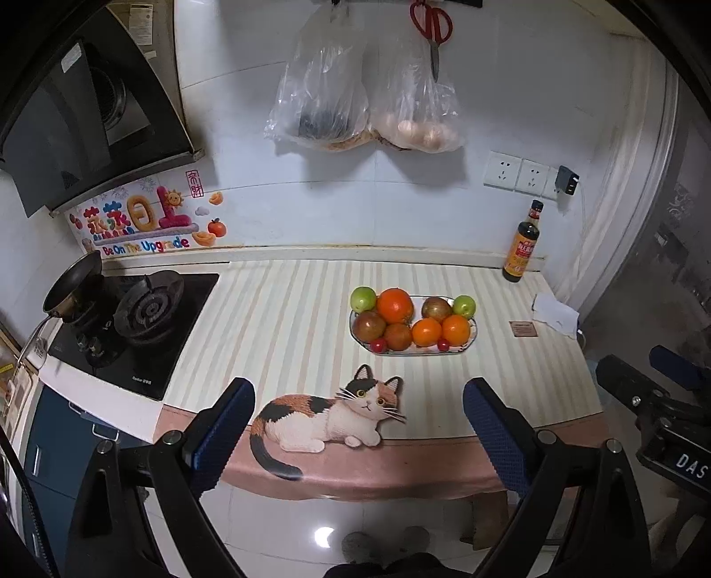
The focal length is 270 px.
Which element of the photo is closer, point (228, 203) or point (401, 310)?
point (401, 310)

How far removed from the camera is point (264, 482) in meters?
0.386

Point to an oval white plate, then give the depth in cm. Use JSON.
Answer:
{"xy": [473, 336], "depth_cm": 53.0}

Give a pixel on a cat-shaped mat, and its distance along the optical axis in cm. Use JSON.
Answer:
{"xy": [329, 413], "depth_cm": 44.8}

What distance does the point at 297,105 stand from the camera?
1.151ft

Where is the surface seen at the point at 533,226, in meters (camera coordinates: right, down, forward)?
(0.446, -0.190, 0.570)

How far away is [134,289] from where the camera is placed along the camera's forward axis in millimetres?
600

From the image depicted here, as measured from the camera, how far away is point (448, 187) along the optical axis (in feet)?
1.889

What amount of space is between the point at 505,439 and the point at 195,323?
2.221 ft

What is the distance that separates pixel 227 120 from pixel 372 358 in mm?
605

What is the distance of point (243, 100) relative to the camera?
42.4cm

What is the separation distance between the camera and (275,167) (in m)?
0.553

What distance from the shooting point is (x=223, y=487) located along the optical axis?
0.912m

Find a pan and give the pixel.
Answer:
[73,284]

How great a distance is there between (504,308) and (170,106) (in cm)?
86.9

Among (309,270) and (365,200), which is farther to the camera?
(309,270)

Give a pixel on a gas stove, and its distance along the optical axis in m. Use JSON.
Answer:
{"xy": [133, 320], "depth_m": 0.550}

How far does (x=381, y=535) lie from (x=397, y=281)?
101.2cm

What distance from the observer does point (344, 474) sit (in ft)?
1.222

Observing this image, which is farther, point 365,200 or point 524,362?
point 365,200

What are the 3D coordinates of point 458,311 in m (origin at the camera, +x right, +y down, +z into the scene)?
(0.208, 0.019, 0.535)
